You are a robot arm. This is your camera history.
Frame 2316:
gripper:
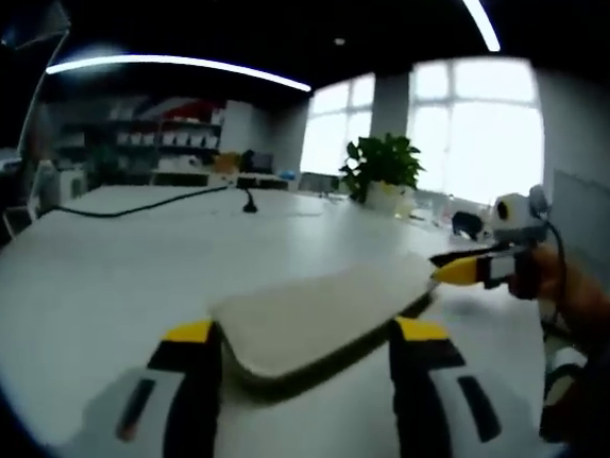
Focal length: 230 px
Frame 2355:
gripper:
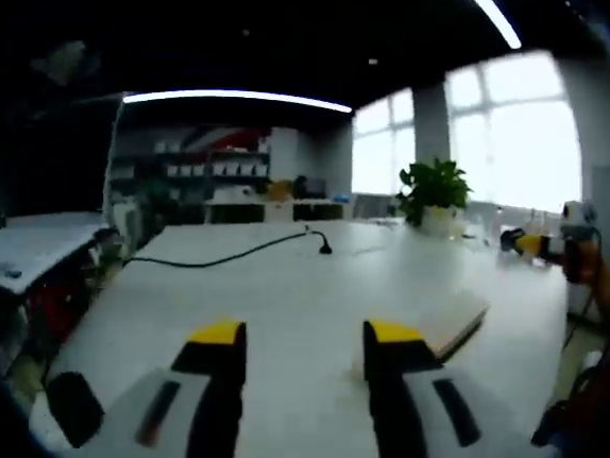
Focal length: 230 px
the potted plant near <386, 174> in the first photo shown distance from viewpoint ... 936 mm
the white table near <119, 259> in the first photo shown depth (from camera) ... 186 mm
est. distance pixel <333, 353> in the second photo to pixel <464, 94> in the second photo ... 3172 mm
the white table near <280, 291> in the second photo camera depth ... 372 mm
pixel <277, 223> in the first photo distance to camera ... 465 mm
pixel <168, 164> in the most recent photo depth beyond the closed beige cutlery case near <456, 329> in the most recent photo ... 3868 mm
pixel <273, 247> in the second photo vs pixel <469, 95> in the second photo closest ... pixel <273, 247> in the second photo
